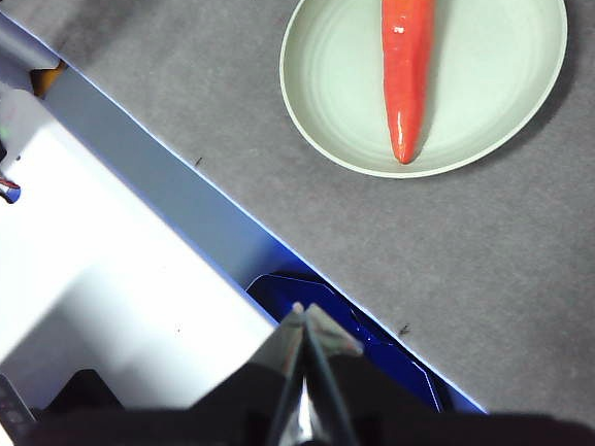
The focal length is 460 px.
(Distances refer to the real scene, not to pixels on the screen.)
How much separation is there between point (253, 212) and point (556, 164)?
0.216 meters

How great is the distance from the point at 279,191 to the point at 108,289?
0.169 metres

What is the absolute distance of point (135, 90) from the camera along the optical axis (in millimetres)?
436

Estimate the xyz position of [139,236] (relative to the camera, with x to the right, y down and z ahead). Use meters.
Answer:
(-0.134, 0.011, 0.397)

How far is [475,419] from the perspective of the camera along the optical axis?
5.7 centimetres

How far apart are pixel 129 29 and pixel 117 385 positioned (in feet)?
1.077

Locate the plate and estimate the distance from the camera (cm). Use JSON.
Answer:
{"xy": [484, 88], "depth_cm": 32.7}

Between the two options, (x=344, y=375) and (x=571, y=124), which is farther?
(x=571, y=124)

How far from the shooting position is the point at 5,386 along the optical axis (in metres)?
0.330

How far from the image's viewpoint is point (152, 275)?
1.261ft

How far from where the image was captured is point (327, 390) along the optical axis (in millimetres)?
92

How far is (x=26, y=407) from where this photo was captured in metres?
0.324

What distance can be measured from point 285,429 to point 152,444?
45mm

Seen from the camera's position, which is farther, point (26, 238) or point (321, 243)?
point (26, 238)

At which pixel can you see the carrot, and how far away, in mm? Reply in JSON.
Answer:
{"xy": [406, 57], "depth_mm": 320}

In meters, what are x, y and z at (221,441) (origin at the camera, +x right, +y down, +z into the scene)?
(-0.009, 0.025, 0.053)

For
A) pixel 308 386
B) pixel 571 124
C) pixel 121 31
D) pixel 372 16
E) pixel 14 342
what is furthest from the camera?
pixel 121 31

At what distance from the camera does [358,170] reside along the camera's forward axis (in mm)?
328

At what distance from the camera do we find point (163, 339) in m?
0.369
